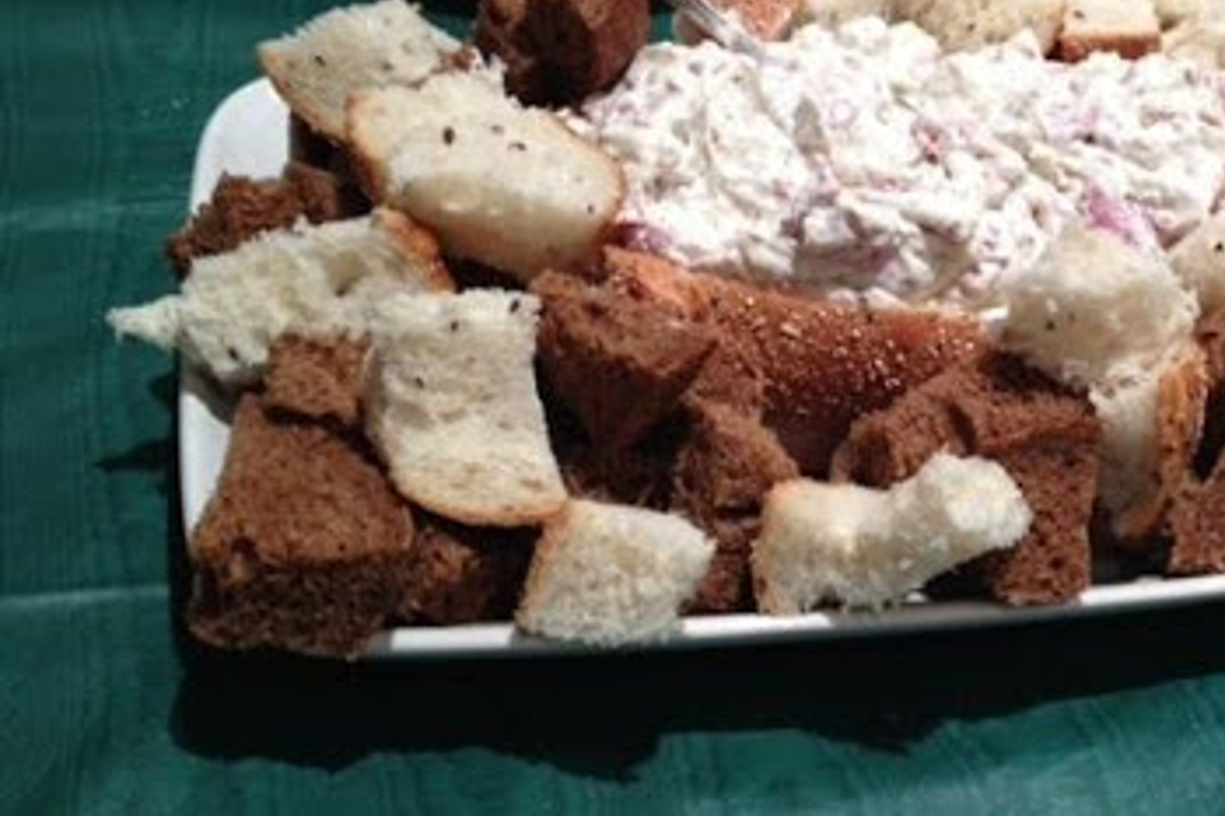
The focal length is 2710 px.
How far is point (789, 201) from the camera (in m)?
0.696
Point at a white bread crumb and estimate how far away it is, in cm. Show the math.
Location: (880, 534)
Edge pixels: (754, 569), (1023, 499)
Apparent span = sqrt((1023 - 754)^2 + (569 - 499)^2) = 278 px
True span: about 6.3 cm
Depth = focal length * true span / apparent span = 2710 * 6.3 / 278 = 61.4 cm
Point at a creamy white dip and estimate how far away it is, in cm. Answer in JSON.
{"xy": [915, 159], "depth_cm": 71.0}
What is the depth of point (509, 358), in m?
0.621
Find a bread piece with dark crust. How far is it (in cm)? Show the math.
Location: (799, 348)
Edge pixels: (603, 281), (981, 351)
Apparent span = sqrt((981 - 603)^2 + (351 - 281)^2) = 384 px
True span: about 9.5 cm
Depth = focal length * true span / apparent span = 2710 * 9.5 / 384 = 67.0 cm
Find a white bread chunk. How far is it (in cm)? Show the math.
Location: (285, 292)
Edge pixels: (117, 330), (435, 246)
Apparent span = sqrt((435 - 117)^2 + (330 - 246)^2) = 329 px
True span: about 7.7 cm
Depth = focal length * true span / apparent span = 2710 * 7.7 / 329 = 63.4 cm
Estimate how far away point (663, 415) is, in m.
0.629
